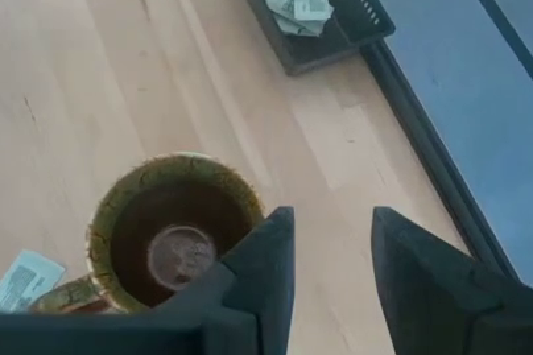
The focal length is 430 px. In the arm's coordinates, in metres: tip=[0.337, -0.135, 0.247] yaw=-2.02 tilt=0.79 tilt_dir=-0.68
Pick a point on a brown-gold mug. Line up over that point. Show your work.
Brown-gold mug: pixel (181, 209)
Going straight down, the gripper lands at: (223, 304)
Offset right in the picture ≈ -0.039 m
Offset up in the picture ≈ 0.062 m
Picture right, in the arm's axes = (cos(yaw), sin(yaw)) = (cos(-2.02), sin(-2.02)) = (-0.434, -0.901)
Picture up, in the arm's axes = (-sin(yaw), cos(yaw)) = (0.901, -0.434)
Move = offset right · picture right + offset up · picture up = -0.039 · (-0.434, -0.901) + 0.062 · (0.901, -0.434) = (0.073, 0.008) m
New position = tip + move = (0.337, -0.135) + (0.073, 0.008) = (0.410, -0.127) m
Length of the move = √(0.073² + 0.008²) = 0.073 m
Already lined up (within 0.02 m)? 0.073 ≥ 0.02, so no
